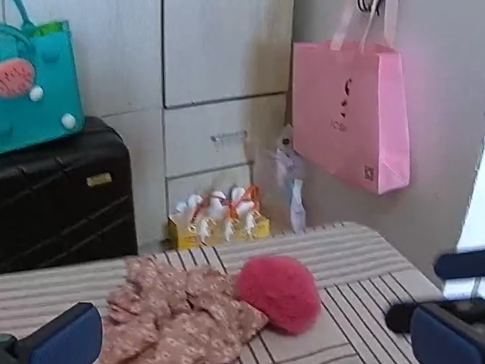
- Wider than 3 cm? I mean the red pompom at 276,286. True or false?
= True.
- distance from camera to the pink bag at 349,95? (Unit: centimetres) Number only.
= 93.2
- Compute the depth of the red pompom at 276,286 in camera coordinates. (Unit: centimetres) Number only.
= 31.4
